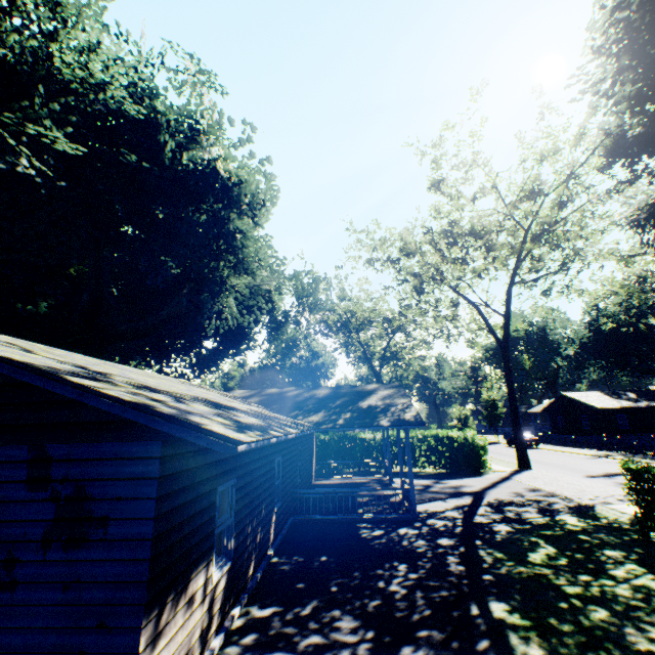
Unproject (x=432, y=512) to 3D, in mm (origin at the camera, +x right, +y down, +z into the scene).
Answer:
(4434, 7809, 13844)

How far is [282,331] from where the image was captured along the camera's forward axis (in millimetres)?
27094

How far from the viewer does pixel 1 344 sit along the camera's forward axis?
5594 mm

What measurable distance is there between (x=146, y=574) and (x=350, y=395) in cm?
1384

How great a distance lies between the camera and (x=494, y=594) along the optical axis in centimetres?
727

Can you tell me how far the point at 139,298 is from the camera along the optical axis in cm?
2297

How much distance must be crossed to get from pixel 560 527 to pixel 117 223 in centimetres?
2232

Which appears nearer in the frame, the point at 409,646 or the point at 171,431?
the point at 171,431

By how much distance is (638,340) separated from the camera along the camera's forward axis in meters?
54.3

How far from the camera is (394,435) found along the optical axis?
25500 millimetres

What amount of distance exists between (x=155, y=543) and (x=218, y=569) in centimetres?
269

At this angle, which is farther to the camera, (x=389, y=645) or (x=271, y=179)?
(x=271, y=179)

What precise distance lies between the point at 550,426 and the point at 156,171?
6301cm

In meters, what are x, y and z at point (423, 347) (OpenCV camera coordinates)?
(11.54, 2.41, 39.50)

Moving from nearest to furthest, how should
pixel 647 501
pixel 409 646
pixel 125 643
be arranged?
pixel 125 643
pixel 409 646
pixel 647 501

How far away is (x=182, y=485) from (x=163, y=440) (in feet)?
3.21

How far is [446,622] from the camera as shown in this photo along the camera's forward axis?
630cm

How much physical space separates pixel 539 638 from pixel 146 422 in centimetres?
757

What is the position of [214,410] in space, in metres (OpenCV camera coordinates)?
(-2.11, 1.56, 6.11)

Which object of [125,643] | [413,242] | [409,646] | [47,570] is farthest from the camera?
[413,242]

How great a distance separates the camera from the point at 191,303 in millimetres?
24234

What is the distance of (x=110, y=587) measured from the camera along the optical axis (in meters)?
3.99
